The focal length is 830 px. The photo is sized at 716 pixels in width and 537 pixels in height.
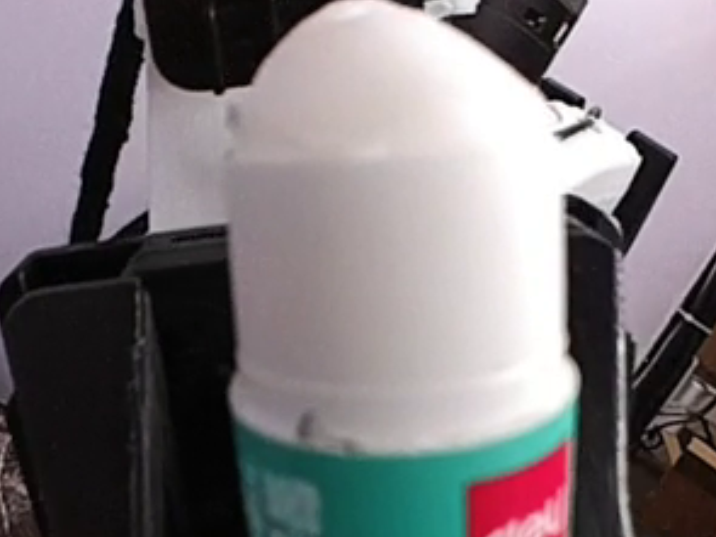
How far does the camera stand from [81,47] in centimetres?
68.4

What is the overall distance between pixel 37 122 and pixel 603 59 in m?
0.50

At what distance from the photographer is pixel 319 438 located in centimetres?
4.9

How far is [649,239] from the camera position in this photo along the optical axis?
74.3cm

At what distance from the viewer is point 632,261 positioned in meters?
0.75

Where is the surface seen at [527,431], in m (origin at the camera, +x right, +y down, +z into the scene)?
(0.010, 0.010, 0.050)

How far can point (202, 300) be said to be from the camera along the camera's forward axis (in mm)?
113

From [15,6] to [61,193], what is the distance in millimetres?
174

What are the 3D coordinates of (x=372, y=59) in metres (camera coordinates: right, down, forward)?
(0.001, -0.012, 0.046)

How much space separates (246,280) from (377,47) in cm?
1.5

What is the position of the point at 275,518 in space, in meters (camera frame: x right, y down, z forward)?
(-0.006, 0.016, 0.053)

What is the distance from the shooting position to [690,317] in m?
0.76

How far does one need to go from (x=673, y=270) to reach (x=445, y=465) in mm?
762

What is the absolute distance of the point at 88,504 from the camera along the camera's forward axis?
0.09 meters

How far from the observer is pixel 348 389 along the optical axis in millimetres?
46

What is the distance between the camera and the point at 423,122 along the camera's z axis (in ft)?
0.14

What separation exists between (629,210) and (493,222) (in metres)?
0.45
